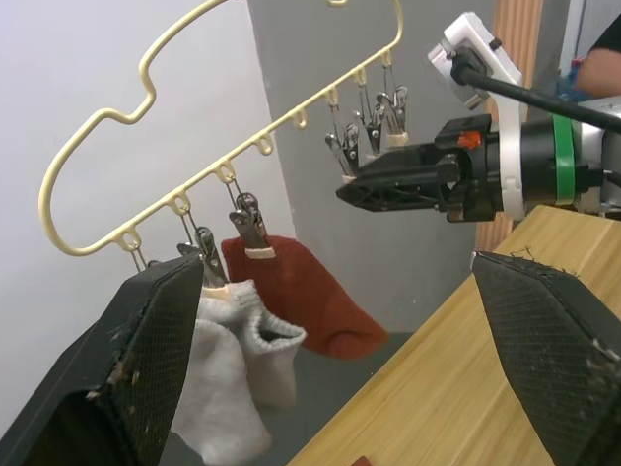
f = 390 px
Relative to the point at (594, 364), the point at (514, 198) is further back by 150 millimeters.
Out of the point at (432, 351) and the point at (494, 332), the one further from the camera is the point at (432, 351).
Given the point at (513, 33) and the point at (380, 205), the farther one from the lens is the point at (513, 33).
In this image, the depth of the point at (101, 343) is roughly 63 millimeters.
